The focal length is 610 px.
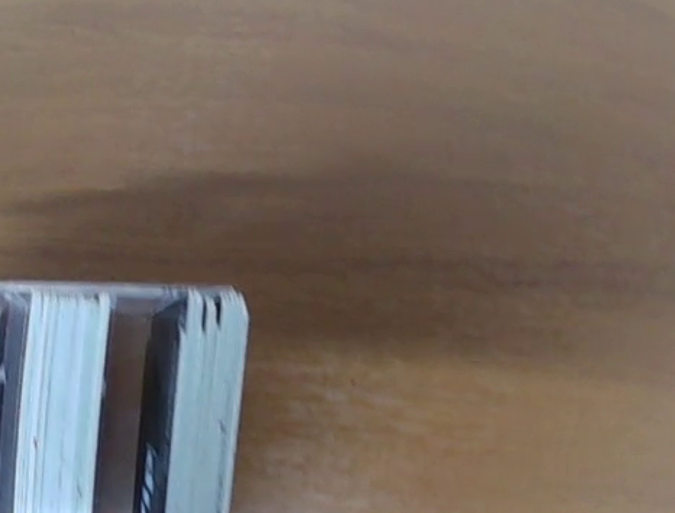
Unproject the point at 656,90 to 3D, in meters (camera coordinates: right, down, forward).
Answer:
(0.144, -0.079, 0.232)

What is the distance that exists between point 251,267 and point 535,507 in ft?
0.428

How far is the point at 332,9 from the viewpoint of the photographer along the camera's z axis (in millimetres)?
228

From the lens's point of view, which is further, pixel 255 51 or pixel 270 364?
pixel 255 51

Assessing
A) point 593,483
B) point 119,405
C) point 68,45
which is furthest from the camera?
point 68,45

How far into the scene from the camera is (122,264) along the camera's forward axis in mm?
204

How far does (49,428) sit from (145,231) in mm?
93

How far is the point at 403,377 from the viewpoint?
7.87 inches

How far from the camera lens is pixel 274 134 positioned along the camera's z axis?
216mm

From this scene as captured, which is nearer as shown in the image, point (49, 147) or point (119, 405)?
point (119, 405)

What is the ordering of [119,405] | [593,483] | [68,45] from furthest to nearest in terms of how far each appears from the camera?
[68,45], [593,483], [119,405]

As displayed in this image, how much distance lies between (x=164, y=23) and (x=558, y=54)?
16.0 cm

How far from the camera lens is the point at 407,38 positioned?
22.7cm

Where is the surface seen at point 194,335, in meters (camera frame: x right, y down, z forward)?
(-0.029, 0.016, 0.121)

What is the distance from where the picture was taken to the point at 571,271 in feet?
0.691

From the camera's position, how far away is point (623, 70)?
0.233m

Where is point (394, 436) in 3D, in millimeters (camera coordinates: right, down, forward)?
(20, 59, 196)

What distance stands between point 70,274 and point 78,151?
0.048 metres

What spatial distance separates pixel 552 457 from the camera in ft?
0.646

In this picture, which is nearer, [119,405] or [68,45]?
[119,405]

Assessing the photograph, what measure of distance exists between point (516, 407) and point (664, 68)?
6.73 inches

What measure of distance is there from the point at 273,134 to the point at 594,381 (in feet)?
0.477

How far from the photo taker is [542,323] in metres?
0.206
